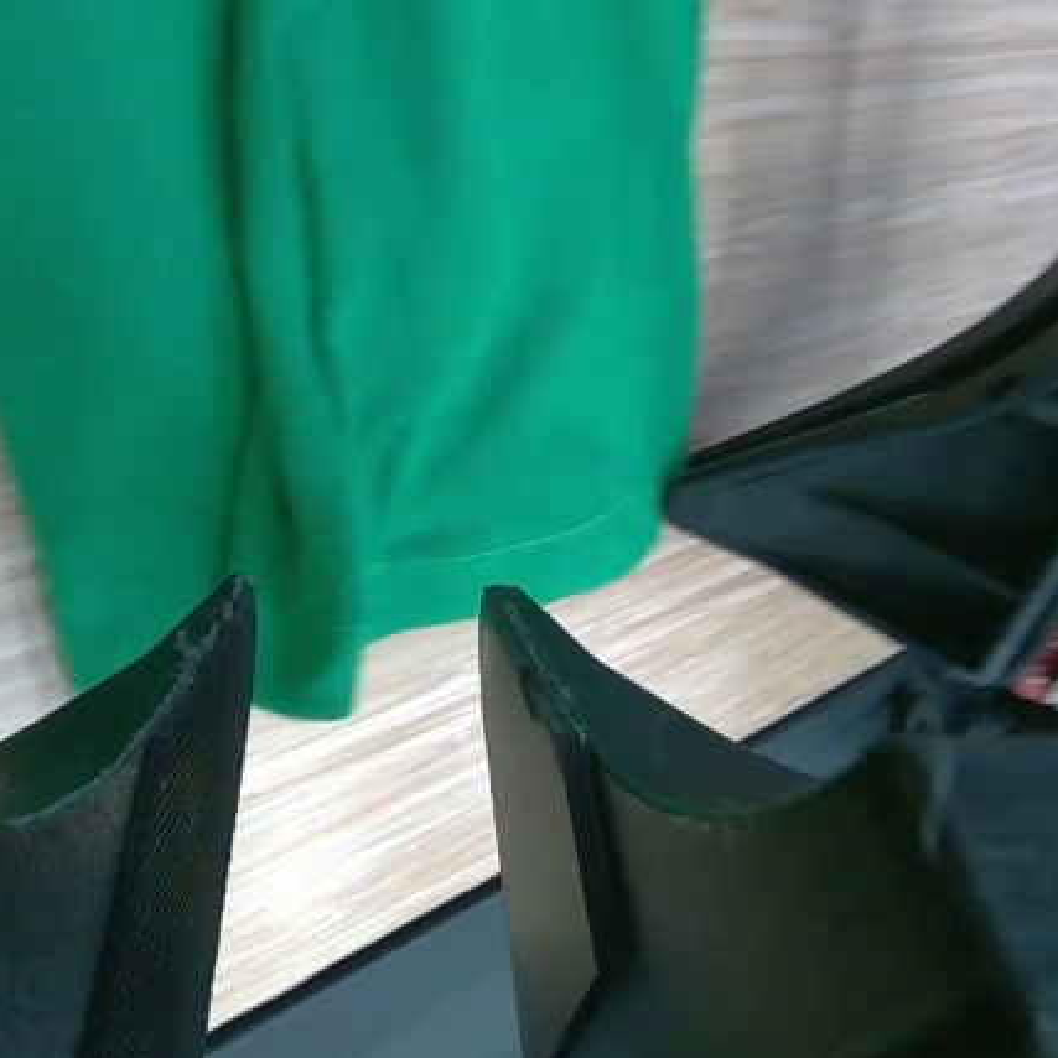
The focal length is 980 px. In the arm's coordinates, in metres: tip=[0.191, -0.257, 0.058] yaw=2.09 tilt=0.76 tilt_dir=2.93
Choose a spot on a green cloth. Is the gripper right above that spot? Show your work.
Green cloth: at (310, 177)
Where the gripper would land: (279, 533)
Error right in the image ≈ 0.011 m
Error up in the image ≈ 0.061 m
Image right, in the arm's axes = (cos(yaw), sin(yaw)) = (cos(2.09), sin(2.09)) = (-0.496, 0.868)
Image up, in the arm's axes = (-sin(yaw), cos(yaw)) = (-0.868, -0.496)
Move = error right × image right + error up × image up = 0.011 × (-0.496, 0.868) + 0.061 × (-0.868, -0.496) = (-0.058, -0.021) m
New position = tip + move = (0.191, -0.257) + (-0.058, -0.021) = (0.133, -0.278) m
Distance to move = √((-0.058)² + (-0.021)²) = 0.062 m
Lined up (within 0.02 m)? 0.062 ≥ 0.02, so no
